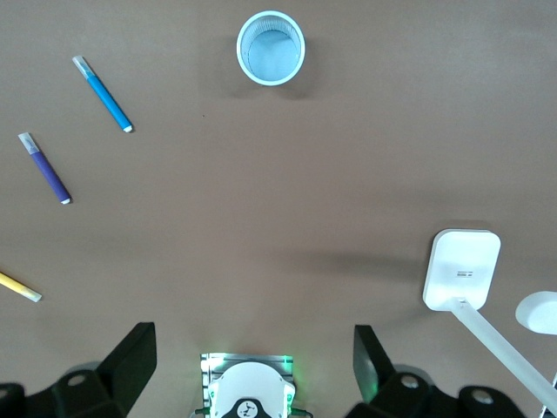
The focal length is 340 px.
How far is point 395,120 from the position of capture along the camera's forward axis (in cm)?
56.0

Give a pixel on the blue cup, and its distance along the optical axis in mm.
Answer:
(270,48), 523 mm

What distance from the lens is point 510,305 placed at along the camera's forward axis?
0.67 metres

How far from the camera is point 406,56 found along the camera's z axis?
529 mm

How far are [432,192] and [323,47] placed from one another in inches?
12.30

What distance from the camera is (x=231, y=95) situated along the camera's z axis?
55.0cm

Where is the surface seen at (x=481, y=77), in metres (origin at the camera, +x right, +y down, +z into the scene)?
(0.324, -0.214, 0.538)

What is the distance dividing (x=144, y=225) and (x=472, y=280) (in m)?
0.62

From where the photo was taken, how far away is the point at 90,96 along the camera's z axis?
1.813ft

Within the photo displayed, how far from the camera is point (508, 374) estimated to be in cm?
72.6

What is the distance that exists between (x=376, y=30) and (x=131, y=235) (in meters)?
0.55

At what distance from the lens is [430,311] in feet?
2.22

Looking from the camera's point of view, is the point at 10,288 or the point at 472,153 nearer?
the point at 472,153

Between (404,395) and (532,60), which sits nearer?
(404,395)

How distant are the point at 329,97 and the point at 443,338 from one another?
541mm

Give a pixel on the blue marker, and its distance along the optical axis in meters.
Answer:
(104, 93), 0.544 meters

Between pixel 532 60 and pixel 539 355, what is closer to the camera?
pixel 532 60

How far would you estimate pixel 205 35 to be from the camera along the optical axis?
20.56 inches

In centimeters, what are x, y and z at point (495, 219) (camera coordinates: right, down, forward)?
(39.5, 1.7, 61.4)
